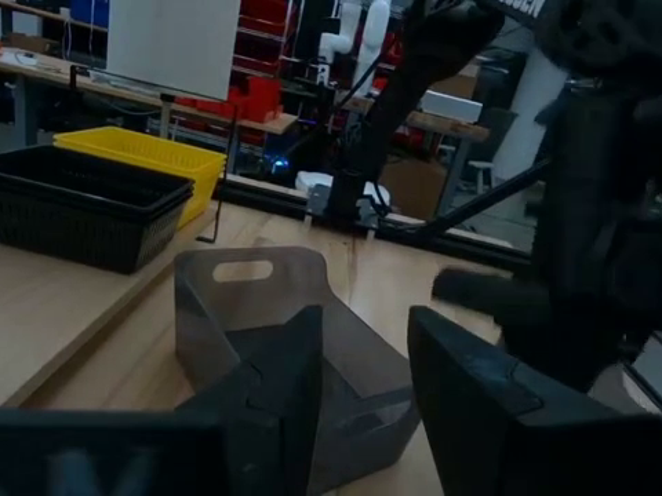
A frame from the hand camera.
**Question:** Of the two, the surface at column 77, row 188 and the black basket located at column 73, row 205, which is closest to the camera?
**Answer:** That would be the black basket located at column 73, row 205.

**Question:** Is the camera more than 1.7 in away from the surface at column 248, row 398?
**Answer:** Yes

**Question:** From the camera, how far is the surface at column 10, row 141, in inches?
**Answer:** 129.5 in, roughly.

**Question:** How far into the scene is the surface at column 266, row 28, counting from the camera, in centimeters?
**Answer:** 325.6 cm, roughly.

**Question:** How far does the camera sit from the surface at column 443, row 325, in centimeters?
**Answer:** Looks like 9.2 cm.

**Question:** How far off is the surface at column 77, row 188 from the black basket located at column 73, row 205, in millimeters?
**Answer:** 117 mm or so.

